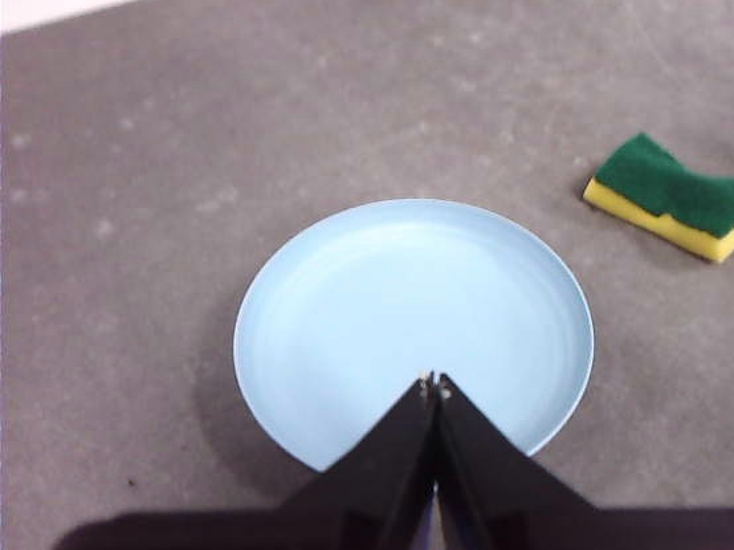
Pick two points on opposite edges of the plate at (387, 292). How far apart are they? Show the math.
True size ~ 20.5 cm
Edge pixels: (234, 344), (590, 317)
Size in pixels = sqrt((590 - 234)**2 + (344 - 317)**2) = 357 px
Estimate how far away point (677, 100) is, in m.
0.544
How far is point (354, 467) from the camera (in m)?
0.090
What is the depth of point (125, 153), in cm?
48.1
